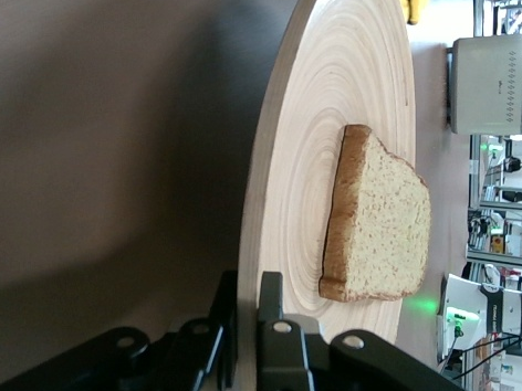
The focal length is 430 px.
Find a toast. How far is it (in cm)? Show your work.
Pixel: (379, 219)
Edges: (368, 298), (390, 153)
Size in pixels = sqrt((390 - 368)**2 + (298 - 153)**2) = 147 px
True size ~ 10.0 cm
Depth = focal length * true size / size in pixels = 430 * 10.0 / 147 = 29.3 cm
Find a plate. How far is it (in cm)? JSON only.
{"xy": [309, 103], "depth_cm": 23.8}
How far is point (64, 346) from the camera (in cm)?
16.3
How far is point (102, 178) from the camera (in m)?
0.177
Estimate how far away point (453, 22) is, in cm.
114.8
